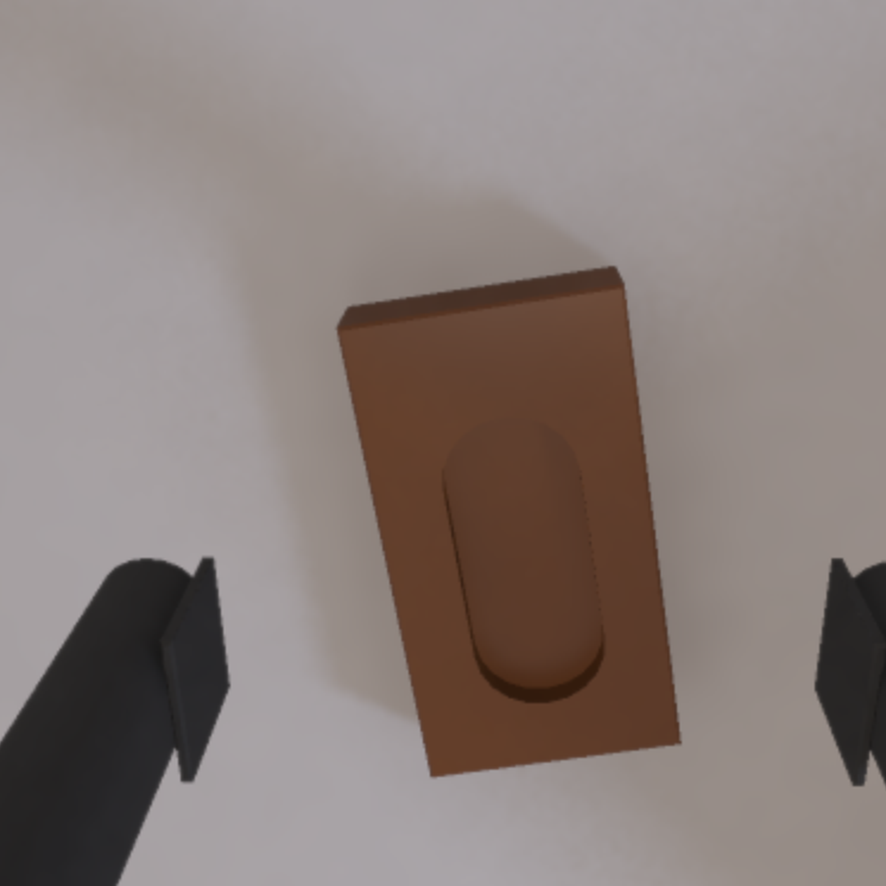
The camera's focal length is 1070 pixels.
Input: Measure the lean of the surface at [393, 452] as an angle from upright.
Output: 90°
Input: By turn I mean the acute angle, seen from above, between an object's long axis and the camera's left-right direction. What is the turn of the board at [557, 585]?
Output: 80°
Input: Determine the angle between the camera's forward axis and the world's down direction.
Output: 21°
